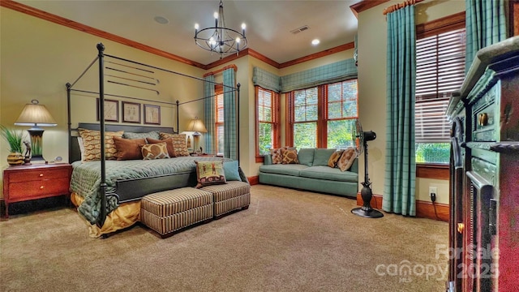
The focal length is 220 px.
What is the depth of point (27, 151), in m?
3.088
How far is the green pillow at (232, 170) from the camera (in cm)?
331.1
